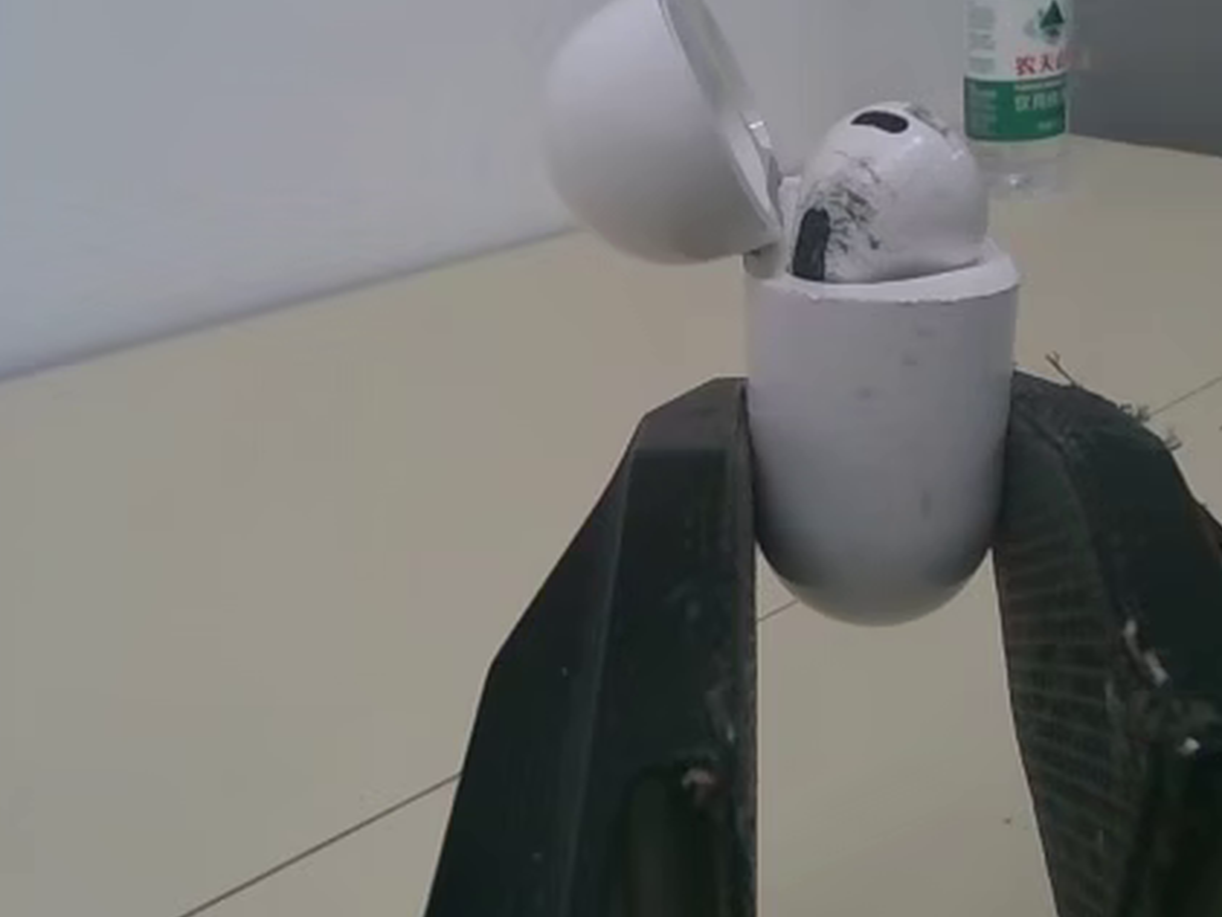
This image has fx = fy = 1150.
Question: Teleop here, how wide is the seated bud so I can set the jaws (centimeters)?
Answer: 1.4 cm

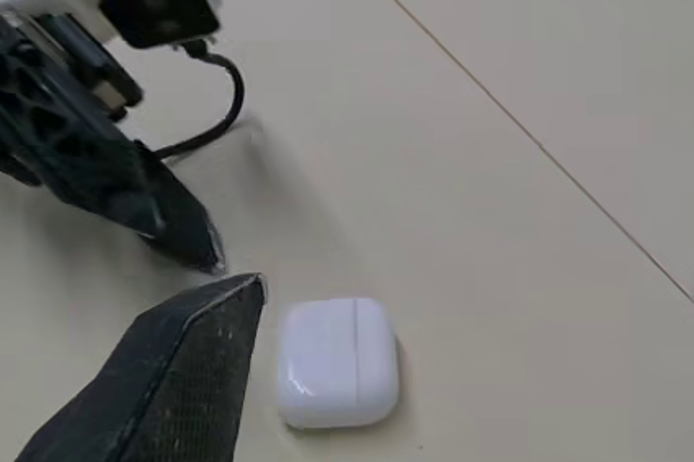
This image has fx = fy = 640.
Question: Teleop here, how wide is the case so I can set the jaws (centimeters)?
Answer: 4.1 cm

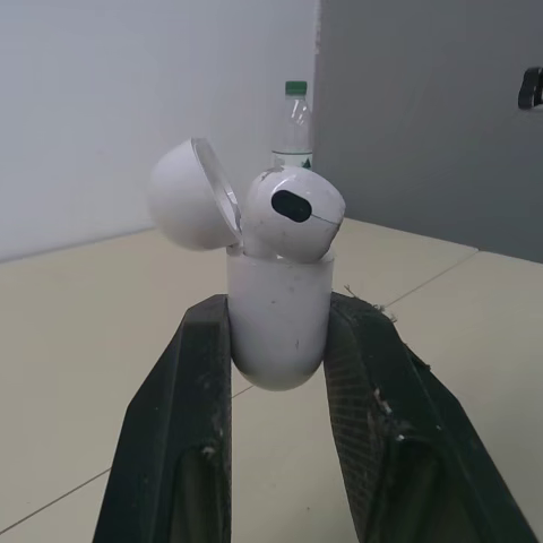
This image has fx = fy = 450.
Question: Teleop here, how wide is the lid so I can set the jaws (centimeters)?
Answer: 1.5 cm

